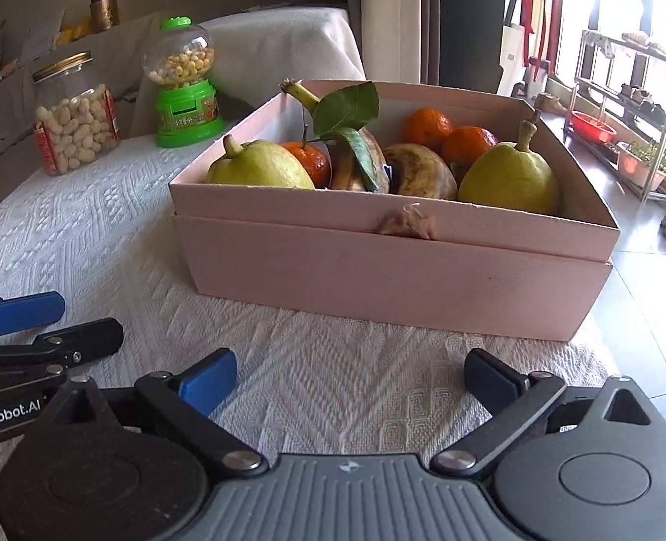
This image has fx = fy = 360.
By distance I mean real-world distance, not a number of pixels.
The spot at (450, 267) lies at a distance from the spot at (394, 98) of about 20 centimetres.
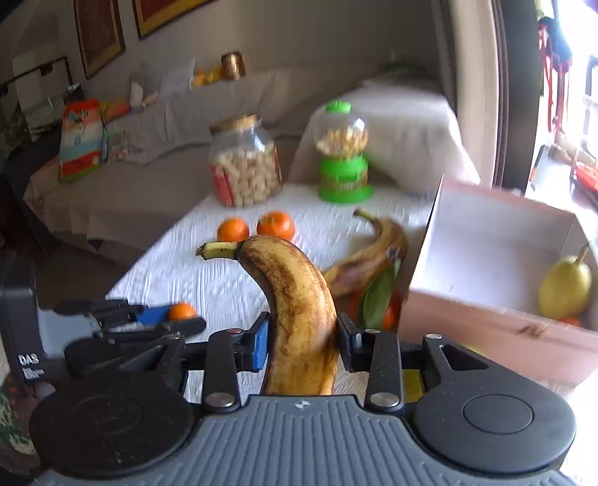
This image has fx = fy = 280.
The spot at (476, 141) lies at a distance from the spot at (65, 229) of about 209 centimetres.
